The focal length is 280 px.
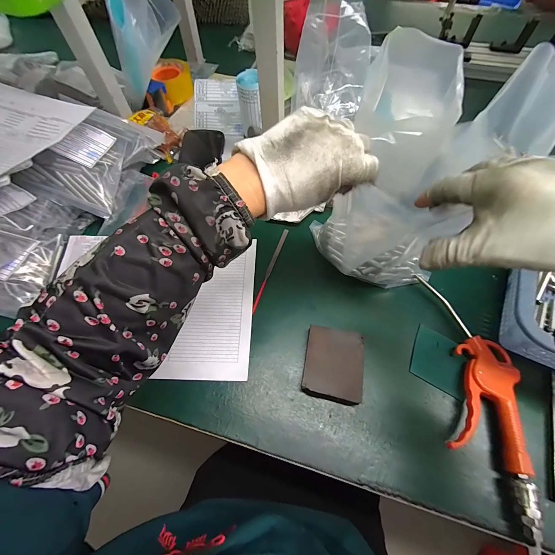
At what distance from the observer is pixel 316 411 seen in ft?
1.086

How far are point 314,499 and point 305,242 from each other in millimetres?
466

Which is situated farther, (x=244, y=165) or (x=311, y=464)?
(x=311, y=464)

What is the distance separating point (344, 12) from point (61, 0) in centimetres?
38.2

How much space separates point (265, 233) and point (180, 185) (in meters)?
0.259

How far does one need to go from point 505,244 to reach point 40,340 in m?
0.294

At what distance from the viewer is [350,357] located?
13.12 inches

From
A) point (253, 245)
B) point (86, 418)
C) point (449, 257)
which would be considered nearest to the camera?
point (86, 418)

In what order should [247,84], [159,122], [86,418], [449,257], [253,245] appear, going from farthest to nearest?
[159,122] > [247,84] > [253,245] > [449,257] > [86,418]

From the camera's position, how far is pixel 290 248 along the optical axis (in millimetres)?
444

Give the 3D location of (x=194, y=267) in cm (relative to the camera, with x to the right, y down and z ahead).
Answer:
(-6.4, -0.8, 21.6)

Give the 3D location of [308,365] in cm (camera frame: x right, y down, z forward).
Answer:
(3.6, 10.3, 33.0)

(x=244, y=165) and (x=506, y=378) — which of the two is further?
(x=506, y=378)

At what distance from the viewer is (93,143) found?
0.443 meters

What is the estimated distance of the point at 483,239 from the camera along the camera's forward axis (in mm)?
187

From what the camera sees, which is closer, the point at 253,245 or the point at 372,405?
the point at 372,405

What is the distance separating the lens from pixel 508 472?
0.289 m

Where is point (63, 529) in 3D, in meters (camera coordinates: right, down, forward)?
(-0.124, 0.145, 0.162)

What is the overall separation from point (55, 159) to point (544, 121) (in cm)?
67.1

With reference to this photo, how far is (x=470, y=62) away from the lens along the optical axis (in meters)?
0.641

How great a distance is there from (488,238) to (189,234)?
0.201 meters

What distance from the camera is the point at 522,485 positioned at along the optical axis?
0.278 m

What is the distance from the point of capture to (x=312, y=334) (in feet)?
1.120
